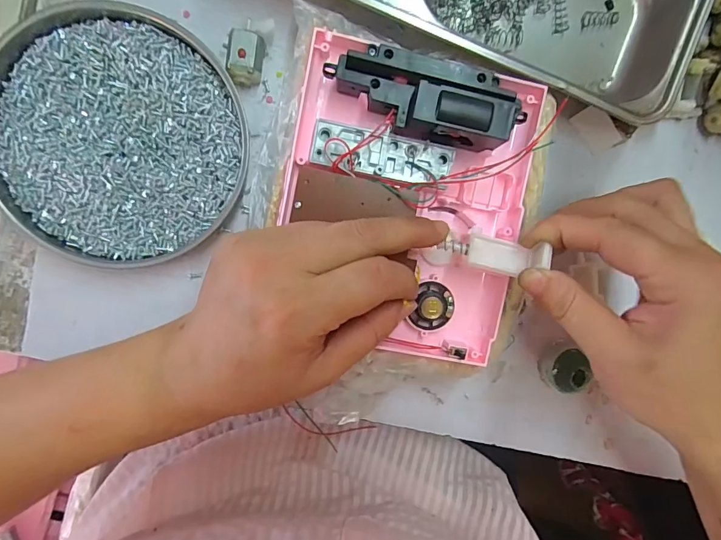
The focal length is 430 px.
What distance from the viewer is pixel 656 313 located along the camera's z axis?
180 mm

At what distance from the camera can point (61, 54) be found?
0.245 meters

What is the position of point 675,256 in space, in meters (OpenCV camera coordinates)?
(0.132, -0.005, 0.171)

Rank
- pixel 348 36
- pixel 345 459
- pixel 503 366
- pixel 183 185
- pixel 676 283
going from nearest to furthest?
pixel 676 283
pixel 348 36
pixel 183 185
pixel 503 366
pixel 345 459

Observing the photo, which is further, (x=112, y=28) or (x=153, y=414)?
(x=112, y=28)

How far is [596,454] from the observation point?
0.305 meters

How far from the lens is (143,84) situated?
0.822ft

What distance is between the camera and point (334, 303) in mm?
184

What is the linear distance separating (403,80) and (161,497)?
0.306 meters

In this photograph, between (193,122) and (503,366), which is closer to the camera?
(193,122)

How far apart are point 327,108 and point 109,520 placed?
1.074 ft

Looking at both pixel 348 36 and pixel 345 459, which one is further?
pixel 345 459

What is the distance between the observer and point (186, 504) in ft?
1.010

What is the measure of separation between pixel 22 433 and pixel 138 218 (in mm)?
117

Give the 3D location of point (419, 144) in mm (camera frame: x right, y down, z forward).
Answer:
(33, -69, 236)

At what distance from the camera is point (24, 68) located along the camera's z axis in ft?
0.799

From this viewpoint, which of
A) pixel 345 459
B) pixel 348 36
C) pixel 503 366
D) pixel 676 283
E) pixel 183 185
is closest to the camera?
pixel 676 283

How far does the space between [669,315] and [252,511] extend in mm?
269

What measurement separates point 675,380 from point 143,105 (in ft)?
0.992

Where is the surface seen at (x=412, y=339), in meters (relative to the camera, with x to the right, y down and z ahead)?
(0.032, 0.042, 0.257)

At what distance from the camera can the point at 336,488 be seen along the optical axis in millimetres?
300

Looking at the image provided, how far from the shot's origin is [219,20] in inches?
10.28

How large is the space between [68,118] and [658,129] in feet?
1.194
